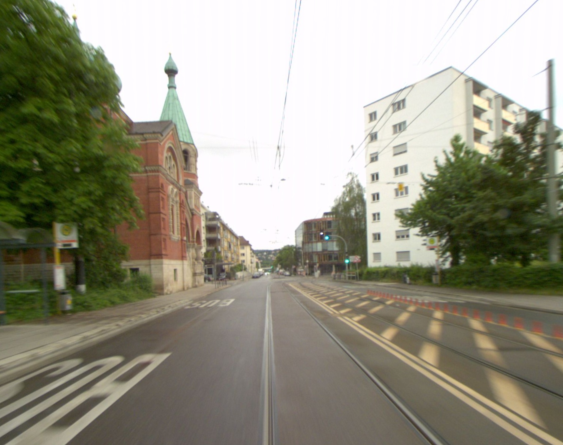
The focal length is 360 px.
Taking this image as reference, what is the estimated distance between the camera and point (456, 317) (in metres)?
11.3

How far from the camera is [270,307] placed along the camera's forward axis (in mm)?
15592

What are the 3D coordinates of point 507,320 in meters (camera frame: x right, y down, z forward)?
(6.79, 3.00, 11.13)

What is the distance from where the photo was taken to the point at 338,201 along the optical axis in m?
61.0

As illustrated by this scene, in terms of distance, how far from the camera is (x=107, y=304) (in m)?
15.7

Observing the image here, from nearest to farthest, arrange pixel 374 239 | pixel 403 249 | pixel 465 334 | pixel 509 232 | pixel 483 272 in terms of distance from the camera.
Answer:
pixel 465 334 < pixel 509 232 < pixel 483 272 < pixel 403 249 < pixel 374 239

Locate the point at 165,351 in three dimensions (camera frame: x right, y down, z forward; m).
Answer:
(-2.58, 2.82, 7.55)

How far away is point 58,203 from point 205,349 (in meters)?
9.27

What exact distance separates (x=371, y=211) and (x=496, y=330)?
44.1 m

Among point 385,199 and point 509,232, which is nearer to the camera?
point 509,232

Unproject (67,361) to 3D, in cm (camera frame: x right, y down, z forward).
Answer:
(-453, 292, 708)

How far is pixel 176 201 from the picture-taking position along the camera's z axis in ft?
97.8

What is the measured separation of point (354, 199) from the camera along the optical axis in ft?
186

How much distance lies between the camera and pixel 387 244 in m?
50.2

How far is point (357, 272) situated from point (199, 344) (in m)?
42.3

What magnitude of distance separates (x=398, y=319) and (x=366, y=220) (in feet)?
153

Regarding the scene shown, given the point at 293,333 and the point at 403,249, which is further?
the point at 403,249

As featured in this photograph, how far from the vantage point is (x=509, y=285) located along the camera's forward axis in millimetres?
18815

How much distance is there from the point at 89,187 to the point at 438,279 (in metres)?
22.2

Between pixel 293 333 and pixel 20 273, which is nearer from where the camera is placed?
pixel 293 333

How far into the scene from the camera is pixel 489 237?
63.5 ft

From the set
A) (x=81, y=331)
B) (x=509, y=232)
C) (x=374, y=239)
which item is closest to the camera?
(x=81, y=331)

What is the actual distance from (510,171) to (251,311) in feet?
55.3
